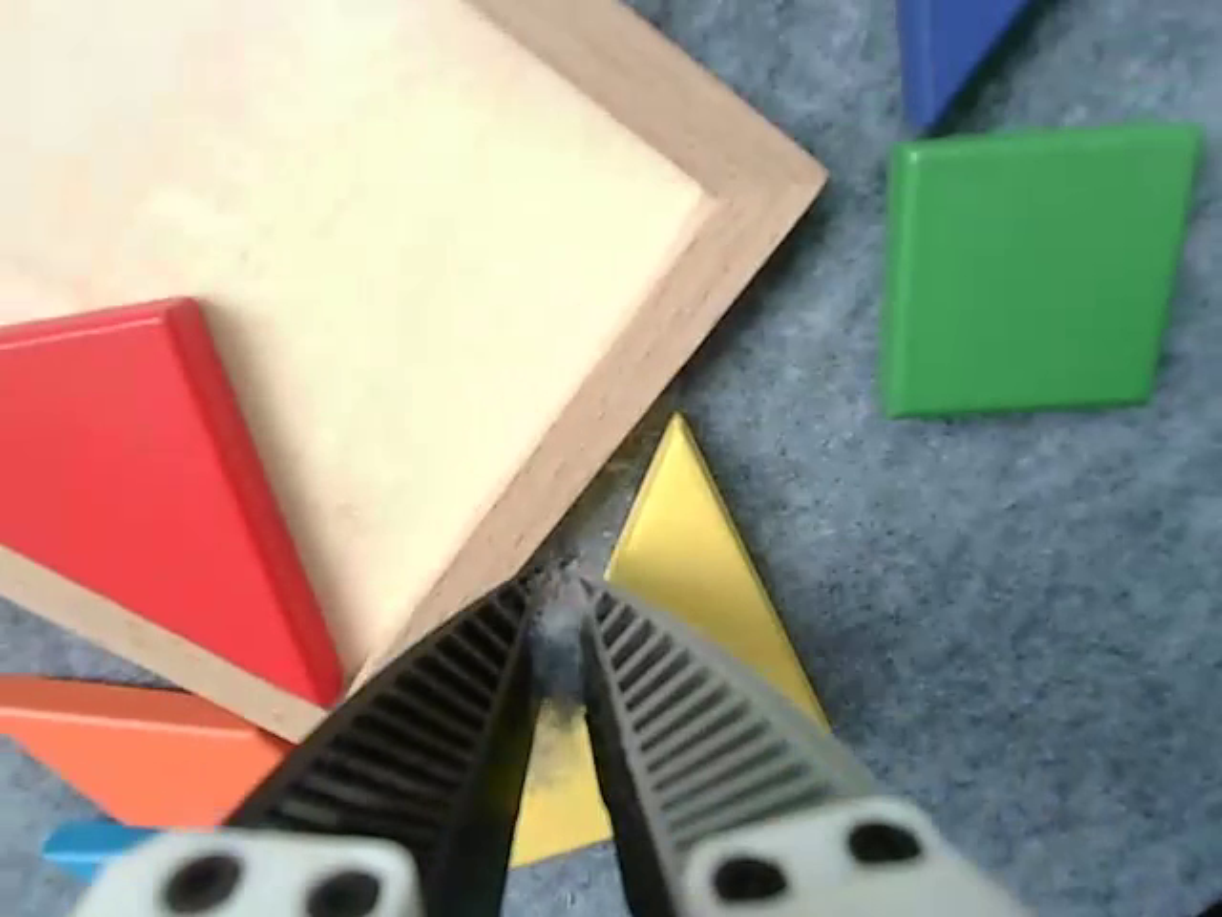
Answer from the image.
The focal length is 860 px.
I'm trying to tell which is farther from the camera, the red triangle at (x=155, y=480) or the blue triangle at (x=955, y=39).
the red triangle

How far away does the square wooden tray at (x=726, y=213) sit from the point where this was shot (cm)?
10.7 centimetres

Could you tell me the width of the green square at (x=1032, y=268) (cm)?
3.3 centimetres

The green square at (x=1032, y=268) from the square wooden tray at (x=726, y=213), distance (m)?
0.037 metres

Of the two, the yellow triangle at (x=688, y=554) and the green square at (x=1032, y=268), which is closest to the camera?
the green square

